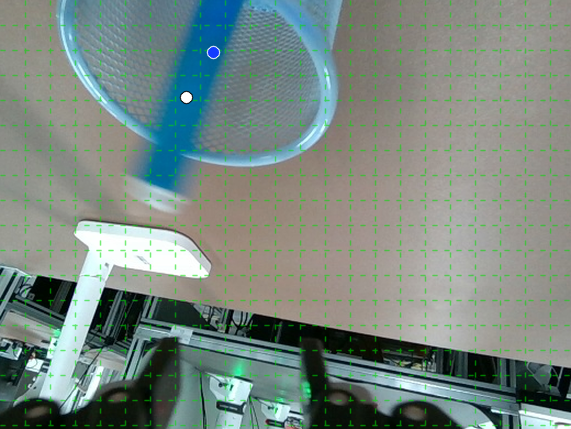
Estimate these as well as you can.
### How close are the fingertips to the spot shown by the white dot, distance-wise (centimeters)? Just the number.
10.1

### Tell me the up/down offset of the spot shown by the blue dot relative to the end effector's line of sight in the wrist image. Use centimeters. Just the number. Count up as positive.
11.1

